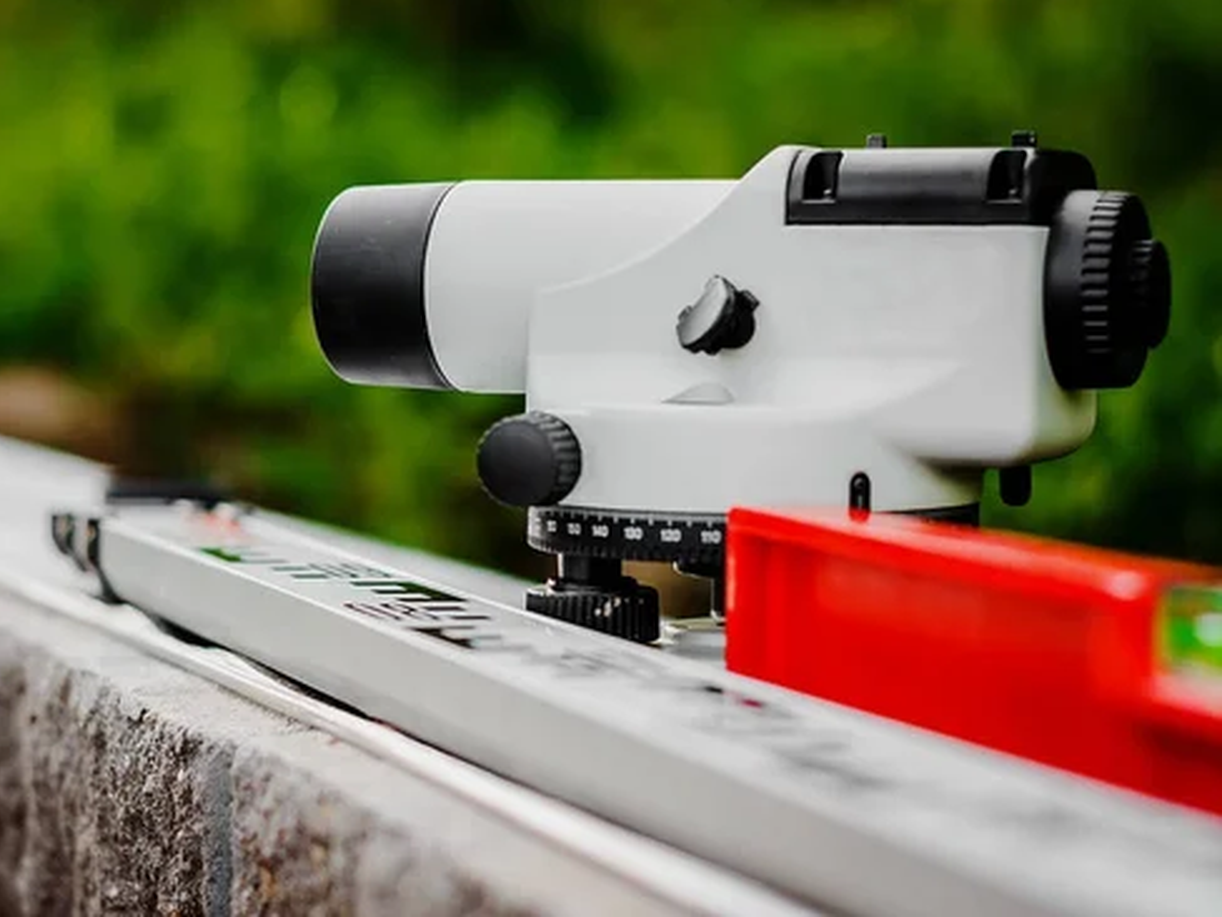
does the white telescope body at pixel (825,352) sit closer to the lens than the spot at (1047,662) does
Nope
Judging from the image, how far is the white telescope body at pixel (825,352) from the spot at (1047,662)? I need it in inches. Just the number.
5.3
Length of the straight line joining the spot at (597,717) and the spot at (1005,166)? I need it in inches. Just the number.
6.5
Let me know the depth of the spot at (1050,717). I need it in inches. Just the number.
24.3
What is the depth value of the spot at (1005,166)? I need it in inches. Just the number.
28.0
